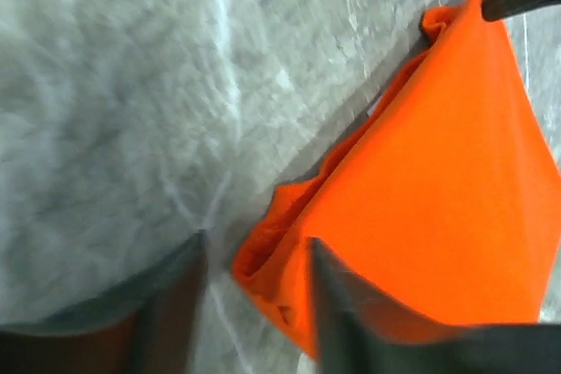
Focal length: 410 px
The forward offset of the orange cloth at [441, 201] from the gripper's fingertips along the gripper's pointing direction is 5 cm.
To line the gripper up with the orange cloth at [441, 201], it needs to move 9 cm right.
